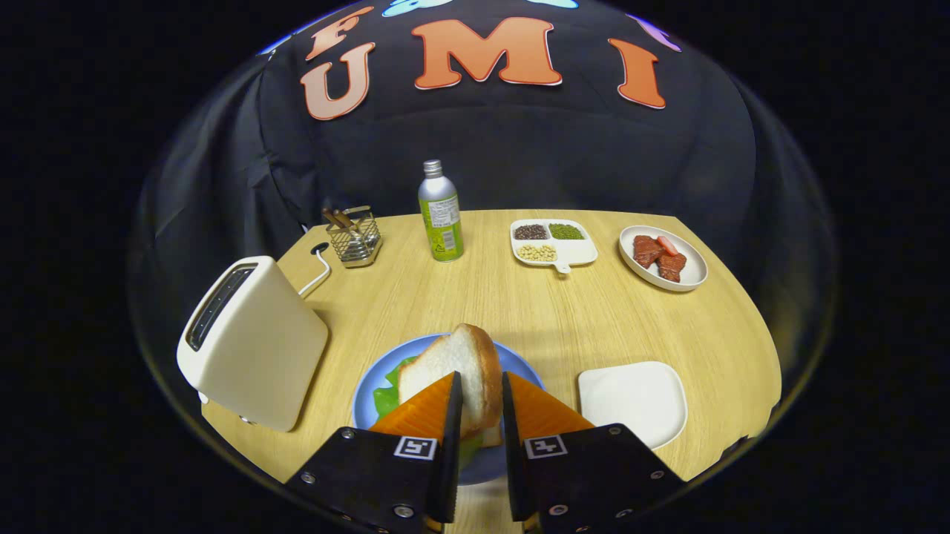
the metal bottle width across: 6 cm
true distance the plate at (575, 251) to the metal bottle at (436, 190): 28 cm
